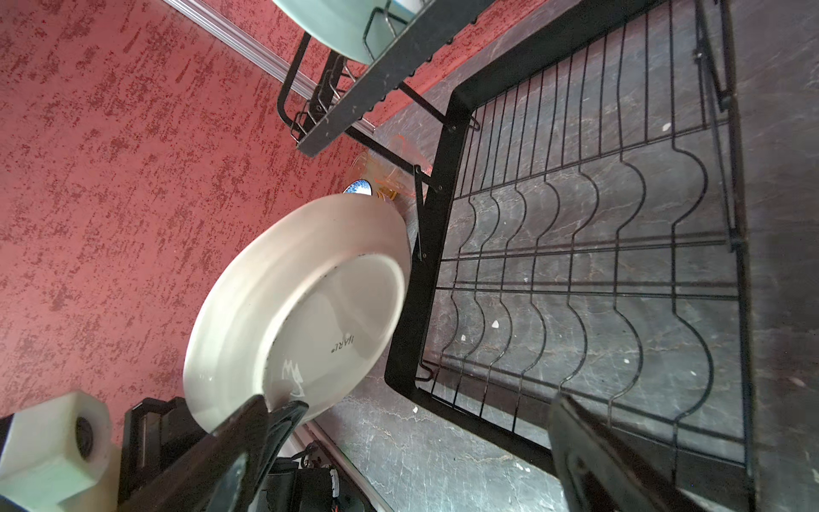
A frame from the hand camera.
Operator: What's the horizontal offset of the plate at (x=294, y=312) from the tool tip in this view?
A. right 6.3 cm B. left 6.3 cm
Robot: B.
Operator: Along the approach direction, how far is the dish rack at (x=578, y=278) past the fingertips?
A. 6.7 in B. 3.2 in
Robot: A.
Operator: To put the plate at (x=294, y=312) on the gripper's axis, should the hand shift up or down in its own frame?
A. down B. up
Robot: A.
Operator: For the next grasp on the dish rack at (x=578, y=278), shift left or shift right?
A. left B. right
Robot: B.
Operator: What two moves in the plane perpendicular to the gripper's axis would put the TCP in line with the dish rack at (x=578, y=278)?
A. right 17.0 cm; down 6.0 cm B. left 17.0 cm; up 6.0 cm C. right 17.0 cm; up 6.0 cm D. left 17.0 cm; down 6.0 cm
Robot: A.
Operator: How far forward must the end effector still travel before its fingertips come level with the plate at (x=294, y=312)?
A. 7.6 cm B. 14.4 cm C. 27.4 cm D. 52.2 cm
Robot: A.
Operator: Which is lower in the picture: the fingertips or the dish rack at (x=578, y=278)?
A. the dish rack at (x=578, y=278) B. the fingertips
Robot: B.
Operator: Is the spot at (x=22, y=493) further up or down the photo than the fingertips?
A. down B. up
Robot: A.
